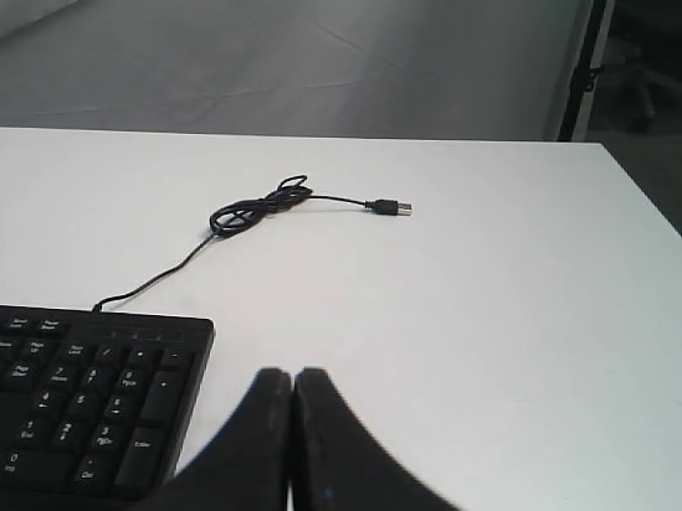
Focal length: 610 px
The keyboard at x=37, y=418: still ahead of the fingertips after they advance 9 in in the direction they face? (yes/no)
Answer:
No.
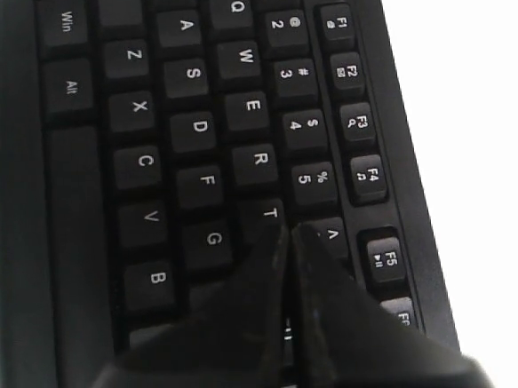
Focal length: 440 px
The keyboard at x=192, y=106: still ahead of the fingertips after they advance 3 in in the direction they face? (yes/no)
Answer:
No.
